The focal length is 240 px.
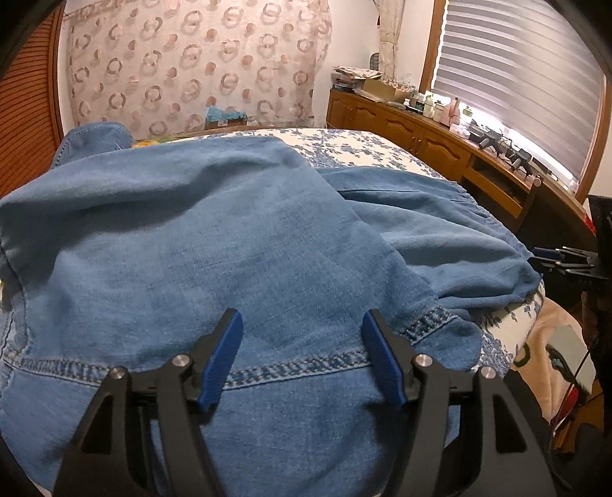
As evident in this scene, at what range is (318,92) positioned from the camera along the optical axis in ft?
6.13

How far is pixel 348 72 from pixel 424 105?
0.72 metres

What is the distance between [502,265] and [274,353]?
229mm

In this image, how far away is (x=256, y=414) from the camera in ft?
0.24

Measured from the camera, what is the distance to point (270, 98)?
5.660ft

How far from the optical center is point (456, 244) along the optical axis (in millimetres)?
176

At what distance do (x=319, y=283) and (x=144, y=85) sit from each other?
2.11 meters

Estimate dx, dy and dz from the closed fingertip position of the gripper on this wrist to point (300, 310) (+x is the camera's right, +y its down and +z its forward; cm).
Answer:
(-0.1, -0.6, -1.4)

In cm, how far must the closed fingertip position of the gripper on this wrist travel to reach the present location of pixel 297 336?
2.4

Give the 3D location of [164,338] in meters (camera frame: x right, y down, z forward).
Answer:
(-0.066, 0.040, 0.092)

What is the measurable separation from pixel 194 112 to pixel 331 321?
2.10 m

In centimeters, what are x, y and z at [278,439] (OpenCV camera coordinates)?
(-1.0, 7.0, 6.8)

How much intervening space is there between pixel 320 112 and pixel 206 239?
235.6 centimetres

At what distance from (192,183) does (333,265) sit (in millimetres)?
114

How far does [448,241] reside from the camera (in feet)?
0.58

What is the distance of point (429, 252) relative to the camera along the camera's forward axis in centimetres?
17.1

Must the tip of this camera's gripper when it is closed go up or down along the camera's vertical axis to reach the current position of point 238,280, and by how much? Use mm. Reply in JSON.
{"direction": "up", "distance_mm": 21}

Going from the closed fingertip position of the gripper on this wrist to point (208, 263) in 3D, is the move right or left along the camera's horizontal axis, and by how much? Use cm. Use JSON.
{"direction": "left", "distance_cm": 5.5}

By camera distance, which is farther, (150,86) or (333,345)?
(150,86)

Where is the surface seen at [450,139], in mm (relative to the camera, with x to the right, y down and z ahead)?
(843, -663, 1047)

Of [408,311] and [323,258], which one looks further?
[323,258]

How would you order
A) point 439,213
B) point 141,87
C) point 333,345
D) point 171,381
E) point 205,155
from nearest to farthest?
point 171,381 < point 333,345 < point 205,155 < point 439,213 < point 141,87

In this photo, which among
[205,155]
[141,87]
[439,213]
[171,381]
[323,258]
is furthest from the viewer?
[141,87]

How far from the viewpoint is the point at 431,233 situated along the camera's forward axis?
0.19 metres

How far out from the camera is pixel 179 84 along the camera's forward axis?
4.300ft

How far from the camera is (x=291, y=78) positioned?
5.389 ft

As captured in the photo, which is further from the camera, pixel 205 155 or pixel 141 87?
pixel 141 87
